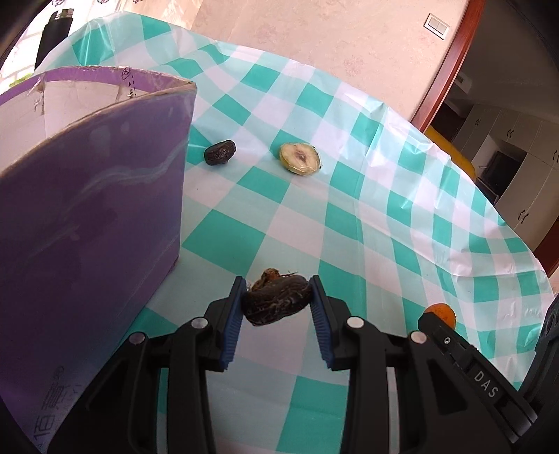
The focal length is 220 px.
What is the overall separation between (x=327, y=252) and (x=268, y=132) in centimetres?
22.9

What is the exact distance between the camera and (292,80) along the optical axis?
333 mm

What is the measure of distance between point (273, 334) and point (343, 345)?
7.9 centimetres

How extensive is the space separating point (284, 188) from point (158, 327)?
22.1 cm

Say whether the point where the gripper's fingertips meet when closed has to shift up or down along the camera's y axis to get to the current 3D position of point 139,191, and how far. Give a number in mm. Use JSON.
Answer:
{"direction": "up", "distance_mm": 49}

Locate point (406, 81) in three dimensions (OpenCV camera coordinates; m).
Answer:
(0.445, -0.518, 0.521)

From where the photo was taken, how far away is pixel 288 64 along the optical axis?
1.083ft

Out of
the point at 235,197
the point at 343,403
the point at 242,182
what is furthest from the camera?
the point at 242,182

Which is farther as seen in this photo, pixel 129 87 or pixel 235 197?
pixel 235 197

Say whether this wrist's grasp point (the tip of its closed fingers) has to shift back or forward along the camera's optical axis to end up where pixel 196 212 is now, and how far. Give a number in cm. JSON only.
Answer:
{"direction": "forward", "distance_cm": 6.0}

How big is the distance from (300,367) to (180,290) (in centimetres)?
9.8

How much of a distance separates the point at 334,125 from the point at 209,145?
0.22m

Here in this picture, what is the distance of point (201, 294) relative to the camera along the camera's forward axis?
0.454ft

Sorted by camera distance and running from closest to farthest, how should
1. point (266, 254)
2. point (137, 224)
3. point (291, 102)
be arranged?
point (137, 224), point (266, 254), point (291, 102)

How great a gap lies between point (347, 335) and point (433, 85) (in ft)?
2.79

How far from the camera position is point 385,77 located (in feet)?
1.78

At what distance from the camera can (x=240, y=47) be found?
323 millimetres

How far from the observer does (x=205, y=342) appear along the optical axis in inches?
2.73

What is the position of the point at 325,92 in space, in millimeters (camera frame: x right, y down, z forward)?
(87, -257, 336)

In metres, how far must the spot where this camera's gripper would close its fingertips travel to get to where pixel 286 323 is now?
0.04

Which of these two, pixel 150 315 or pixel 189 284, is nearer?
pixel 150 315

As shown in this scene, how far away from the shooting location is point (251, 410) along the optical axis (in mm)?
93

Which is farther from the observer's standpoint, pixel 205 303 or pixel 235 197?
pixel 235 197

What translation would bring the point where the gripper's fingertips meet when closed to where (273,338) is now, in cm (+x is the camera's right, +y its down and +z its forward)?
(-0.4, 4.0, 0.4)

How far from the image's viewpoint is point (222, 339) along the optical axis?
71mm

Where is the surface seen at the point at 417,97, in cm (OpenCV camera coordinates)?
(49.0, -46.9, 53.5)

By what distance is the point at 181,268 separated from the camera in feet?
0.48
